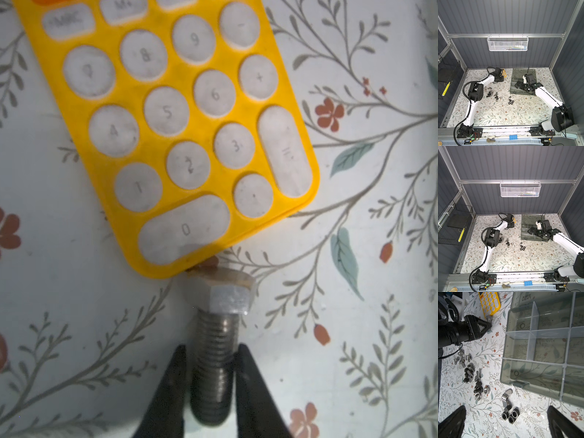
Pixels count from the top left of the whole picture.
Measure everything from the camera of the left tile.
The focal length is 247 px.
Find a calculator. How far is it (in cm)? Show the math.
Pixel: (175, 125)
Edges: (75, 145), (279, 57)
Apparent span = sqrt((279 - 75)**2 + (145 - 57)**2) = 222 px
True span ~ 8.5 cm
Depth = focal length * true span / apparent span = 247 * 8.5 / 222 = 9.5 cm
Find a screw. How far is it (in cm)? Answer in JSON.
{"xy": [221, 303], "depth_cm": 7.9}
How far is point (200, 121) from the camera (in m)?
0.093
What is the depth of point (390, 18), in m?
0.129
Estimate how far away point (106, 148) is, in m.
0.085
